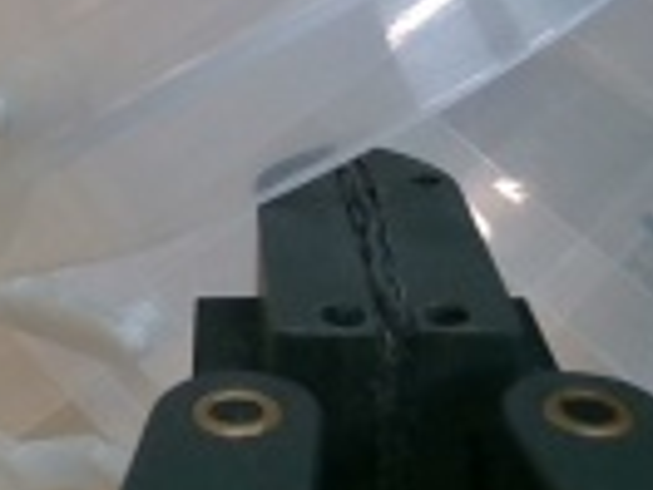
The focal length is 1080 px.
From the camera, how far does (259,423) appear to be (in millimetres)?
74

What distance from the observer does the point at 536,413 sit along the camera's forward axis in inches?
2.96

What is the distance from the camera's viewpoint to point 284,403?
76 mm

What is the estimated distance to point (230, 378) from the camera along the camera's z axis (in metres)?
0.079

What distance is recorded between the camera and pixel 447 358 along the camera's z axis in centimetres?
8.3

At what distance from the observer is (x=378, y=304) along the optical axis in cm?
8.8

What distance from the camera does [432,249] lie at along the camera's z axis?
0.094 m
